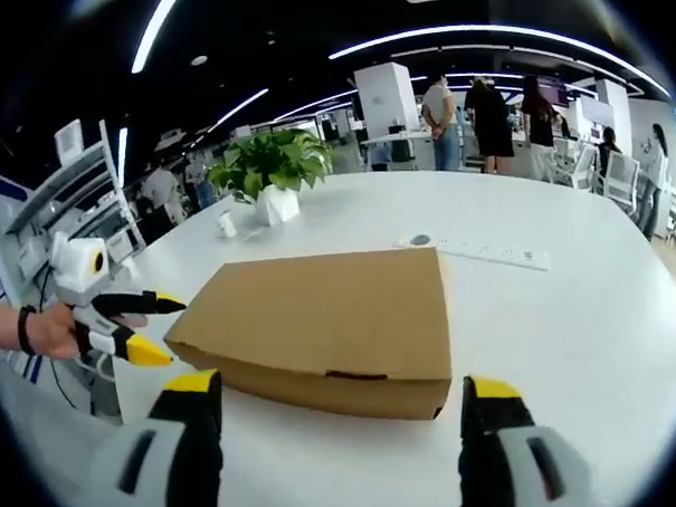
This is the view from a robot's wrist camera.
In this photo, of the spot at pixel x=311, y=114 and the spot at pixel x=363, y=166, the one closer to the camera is the spot at pixel x=363, y=166.
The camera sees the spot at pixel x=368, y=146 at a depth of 13.5 feet.
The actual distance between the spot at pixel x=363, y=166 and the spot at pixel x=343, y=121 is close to 6.5 feet.
